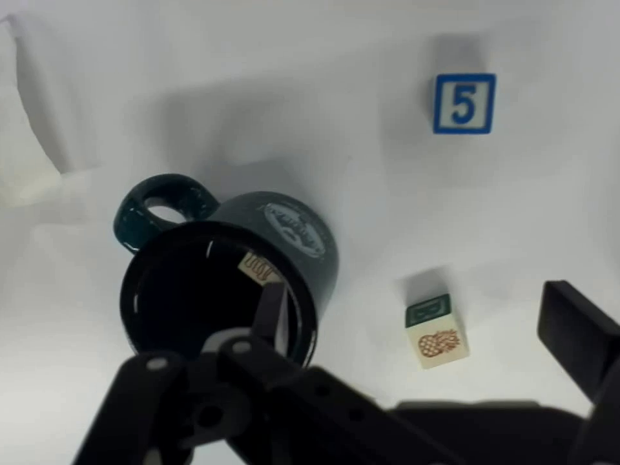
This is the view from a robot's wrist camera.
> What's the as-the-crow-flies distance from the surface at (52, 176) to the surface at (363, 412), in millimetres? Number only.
310
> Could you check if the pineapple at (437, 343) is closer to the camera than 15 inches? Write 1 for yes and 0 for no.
1
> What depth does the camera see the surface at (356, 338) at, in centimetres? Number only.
33.0
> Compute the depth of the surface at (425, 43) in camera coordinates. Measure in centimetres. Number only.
26.3
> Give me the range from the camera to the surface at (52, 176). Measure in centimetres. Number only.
32.6
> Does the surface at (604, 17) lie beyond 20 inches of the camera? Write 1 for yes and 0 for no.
0
